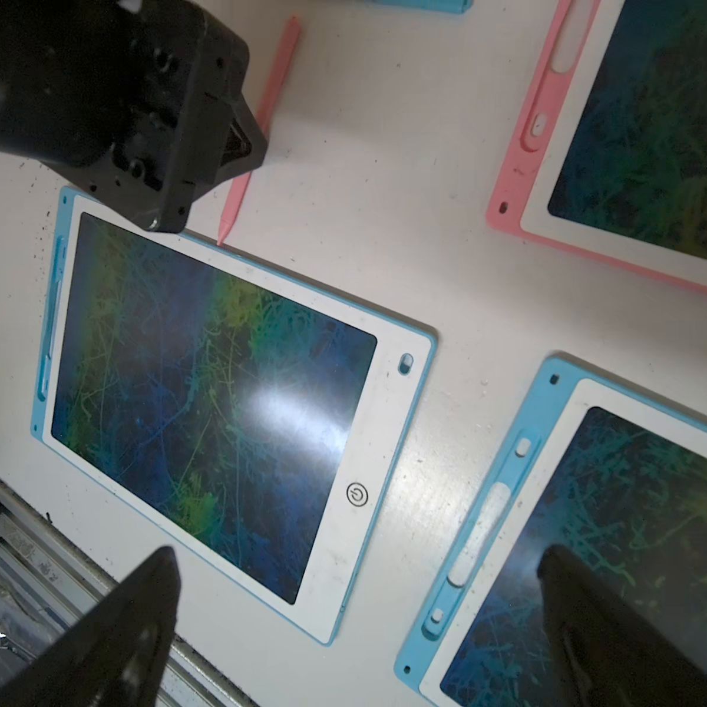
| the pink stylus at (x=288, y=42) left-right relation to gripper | left |
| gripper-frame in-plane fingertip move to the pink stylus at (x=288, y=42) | left by 1.4 in, up by 5.1 in |
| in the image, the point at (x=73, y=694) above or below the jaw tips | below |
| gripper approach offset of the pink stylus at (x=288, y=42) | 7.8 in |
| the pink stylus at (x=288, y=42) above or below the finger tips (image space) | above |
